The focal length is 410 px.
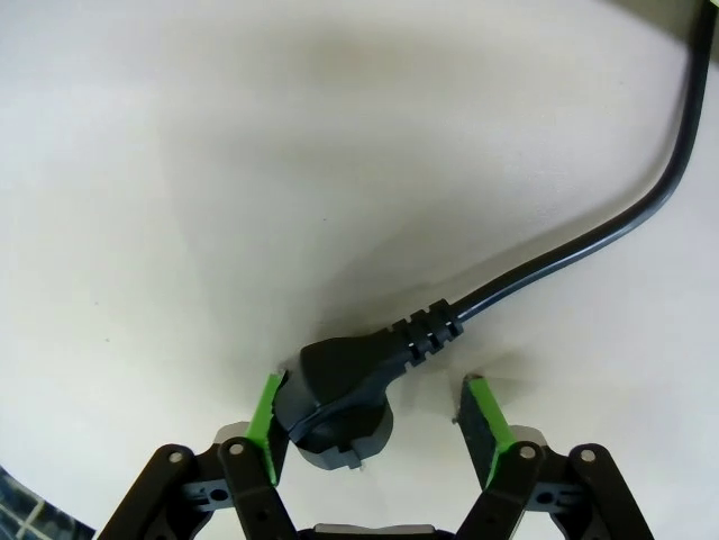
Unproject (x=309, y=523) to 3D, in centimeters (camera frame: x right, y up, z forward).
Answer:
(-2.8, -13.3, 19.3)

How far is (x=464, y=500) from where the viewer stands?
173 millimetres

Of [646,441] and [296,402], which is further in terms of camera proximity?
[646,441]

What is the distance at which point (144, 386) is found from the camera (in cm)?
16.8

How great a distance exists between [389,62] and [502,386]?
120 millimetres

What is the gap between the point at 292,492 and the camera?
0.600 ft

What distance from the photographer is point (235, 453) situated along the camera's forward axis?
93 millimetres

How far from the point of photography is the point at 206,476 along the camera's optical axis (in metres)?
0.091

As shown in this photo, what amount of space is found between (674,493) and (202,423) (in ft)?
0.881

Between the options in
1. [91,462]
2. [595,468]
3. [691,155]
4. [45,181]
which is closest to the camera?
[595,468]

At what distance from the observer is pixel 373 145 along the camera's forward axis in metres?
0.118

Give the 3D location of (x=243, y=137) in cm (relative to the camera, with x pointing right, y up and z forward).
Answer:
(-3.7, 4.5, 12.1)

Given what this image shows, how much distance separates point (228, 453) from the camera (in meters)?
0.093

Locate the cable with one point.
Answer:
(562, 253)

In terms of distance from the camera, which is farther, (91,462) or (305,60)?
(91,462)

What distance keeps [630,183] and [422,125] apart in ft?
0.237

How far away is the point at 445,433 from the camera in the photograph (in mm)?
157

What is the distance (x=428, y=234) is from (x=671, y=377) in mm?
127
